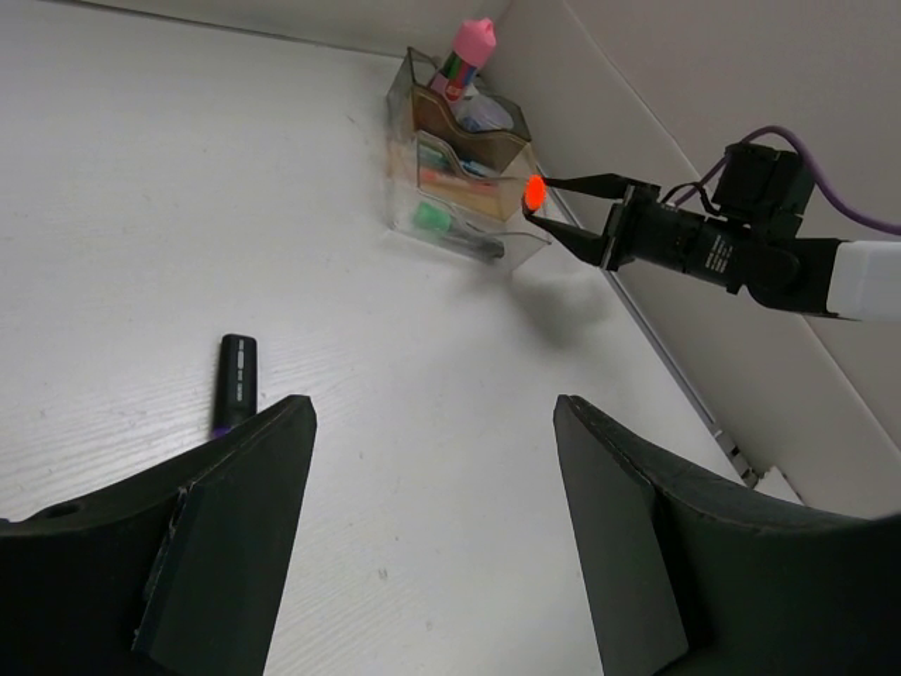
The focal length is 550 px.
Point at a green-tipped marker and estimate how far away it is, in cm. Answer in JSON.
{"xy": [445, 226], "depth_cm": 55.0}
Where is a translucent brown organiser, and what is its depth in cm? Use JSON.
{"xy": [496, 126], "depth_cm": 64.7}
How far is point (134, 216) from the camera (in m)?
0.40
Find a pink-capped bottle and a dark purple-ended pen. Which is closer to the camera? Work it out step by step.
Pink-capped bottle: pixel (469, 42), depth ~ 57.8 cm
Dark purple-ended pen: pixel (237, 380), depth ~ 36.5 cm
Comparison: 36.5 < 57.8
Closer: dark purple-ended pen
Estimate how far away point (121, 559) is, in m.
0.06
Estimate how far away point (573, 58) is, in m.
0.75
